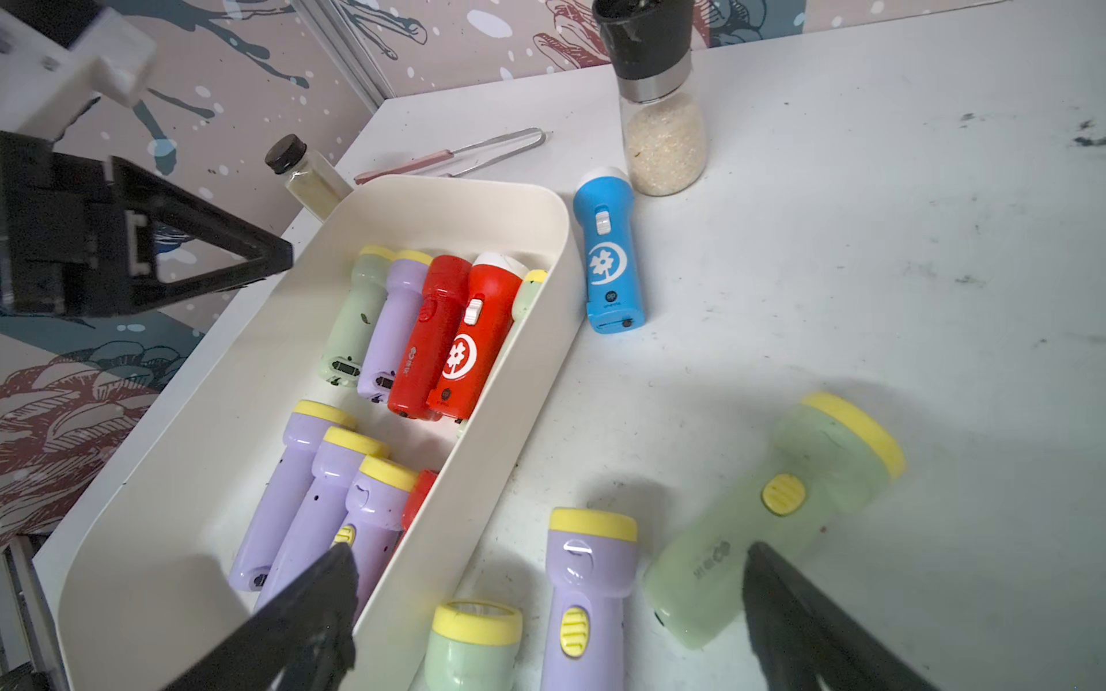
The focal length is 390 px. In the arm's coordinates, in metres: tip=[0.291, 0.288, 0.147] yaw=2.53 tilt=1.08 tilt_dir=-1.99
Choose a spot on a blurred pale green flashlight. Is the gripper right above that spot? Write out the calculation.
Blurred pale green flashlight: pixel (772, 514)
Spot straight below the gripper: (632, 589)
Error right in the picture ≈ 0.064 m
Error up in the picture ≈ 0.024 m
Picture right, in the arm's axes = (cos(yaw), sin(yaw)) = (cos(2.53), sin(2.53)) = (-0.819, 0.574)
Picture up, in the arm's axes = (-sin(yaw), cos(yaw)) = (-0.574, -0.819)
Move = error right × picture right + error up × picture up = 0.064 × (-0.819, 0.574) + 0.024 × (-0.574, -0.819) = (-0.066, 0.017) m
New position = tip + move = (0.291, 0.288) + (-0.066, 0.017) = (0.225, 0.305) m
Distance to move = √((-0.066)² + 0.017²) = 0.068 m
Lined up (within 0.02 m)? 0.068 ≥ 0.02, so no
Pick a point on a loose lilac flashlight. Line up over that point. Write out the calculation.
Loose lilac flashlight: pixel (589, 574)
Spot straight below the gripper: (632, 589)
Error right in the picture ≈ -0.016 m
Error up in the picture ≈ 0.004 m
Picture right, in the arm's axes = (cos(yaw), sin(yaw)) = (cos(2.53), sin(2.53)) = (-0.819, 0.574)
Picture up, in the arm's axes = (-sin(yaw), cos(yaw)) = (-0.574, -0.819)
Move = error right × picture right + error up × picture up = -0.016 × (-0.819, 0.574) + 0.004 × (-0.574, -0.819) = (0.011, -0.012) m
New position = tip + move = (0.291, 0.288) + (0.011, -0.012) = (0.302, 0.276) m
Distance to move = √(0.011² + (-0.012)²) = 0.016 m
Lined up already (within 0.02 m)? 0.016 < 0.02, so yes
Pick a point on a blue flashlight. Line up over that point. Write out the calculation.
Blue flashlight: pixel (608, 264)
Spot straight below the gripper: (632, 589)
Error right in the picture ≈ 0.005 m, after correcting for the viewing angle (in raw pixels, the point is left of the landing spot)
Error up in the picture ≈ 0.179 m
Picture right, in the arm's axes = (cos(yaw), sin(yaw)) = (cos(2.53), sin(2.53)) = (-0.819, 0.574)
Picture up, in the arm's axes = (-sin(yaw), cos(yaw)) = (-0.574, -0.819)
Move = error right × picture right + error up × picture up = 0.005 × (-0.819, 0.574) + 0.179 × (-0.574, -0.819) = (-0.107, -0.144) m
New position = tip + move = (0.291, 0.288) + (-0.107, -0.144) = (0.184, 0.144) m
Distance to move = √((-0.107)² + (-0.144)²) = 0.179 m
Lined up already (within 0.02 m)? 0.179 ≥ 0.02, so no
